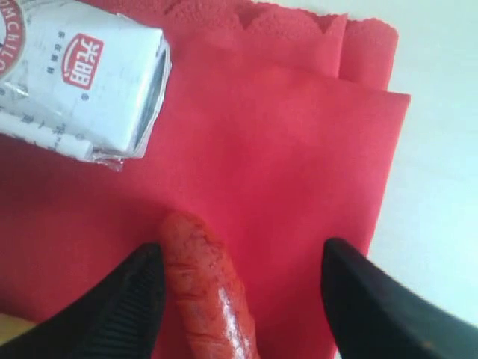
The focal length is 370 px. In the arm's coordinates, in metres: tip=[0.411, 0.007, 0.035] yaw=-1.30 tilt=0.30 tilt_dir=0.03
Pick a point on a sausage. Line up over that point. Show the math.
Sausage: pixel (205, 292)
Spot straight below the gripper: (232, 234)
Gap right in the picture ≈ -0.012 m
Gap up in the picture ≈ -0.017 m
Picture right, in the arm's axes = (cos(yaw), sin(yaw)) = (cos(-1.30), sin(-1.30)) = (0.267, -0.964)
Picture up, in the arm's axes = (-sin(yaw), cos(yaw)) = (0.964, 0.267)
Move = gap right × picture right + gap up × picture up = -0.012 × (0.267, -0.964) + (-0.017) × (0.964, 0.267) = (-0.020, 0.007) m
Goal = tip + move = (0.411, 0.007) + (-0.020, 0.007) = (0.391, 0.014) m
Distance to move = √((-0.020)² + 0.007²) = 0.021 m
Lined up before the move (within 0.02 m)? 0.021 ≥ 0.02, so no
